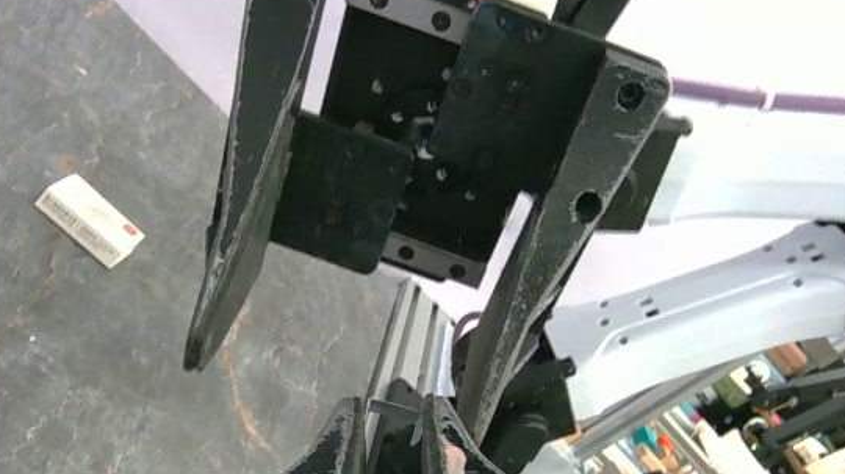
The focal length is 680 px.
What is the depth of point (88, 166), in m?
0.448
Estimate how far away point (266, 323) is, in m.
0.496
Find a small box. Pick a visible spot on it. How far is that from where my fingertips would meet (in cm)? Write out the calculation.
Where the fingertips would meet: at (394, 413), depth ≈ 14.9 cm
Small box: at (72, 202), depth ≈ 39.1 cm
Ahead = object depth − fingertip depth = 39.1 − 14.9 = 24.2 cm
Right of the fingertips ≈ -19.0 cm
Down from the fingertips ≈ -9.2 cm
Distance = √(ahead² + right² + down²) = √(24.2² + (-19.0)² + (-9.2)²) = 32.1 cm
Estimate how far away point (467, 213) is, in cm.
24.0
